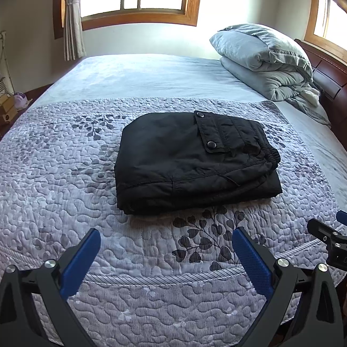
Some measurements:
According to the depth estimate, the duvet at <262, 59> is 68.7 cm from the camera.
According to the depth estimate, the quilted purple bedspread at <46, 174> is 32.4 cm from the camera.
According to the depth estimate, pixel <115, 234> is 26.3 cm from the camera.
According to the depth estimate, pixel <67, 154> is 37.7 cm from the camera.
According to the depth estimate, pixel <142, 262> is 24.6 cm from the camera.
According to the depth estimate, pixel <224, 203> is 33.0 cm from the camera.
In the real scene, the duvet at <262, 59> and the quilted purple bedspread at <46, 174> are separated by 115.3 cm, point to point.
